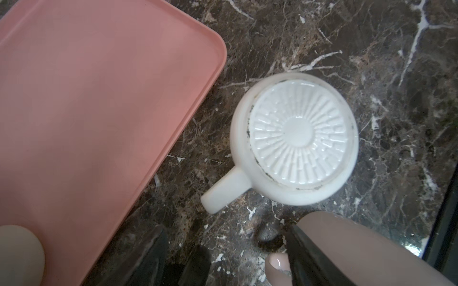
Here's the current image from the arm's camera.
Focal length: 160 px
Question: Scanning sideways across the image, starting from which edge, right or left, would the pink tray at 110,68 turn up sooner?
Answer: left

Question: Seen through the back of a slide of this image, which side holds the pink tray at 110,68, left or right?
Answer: right

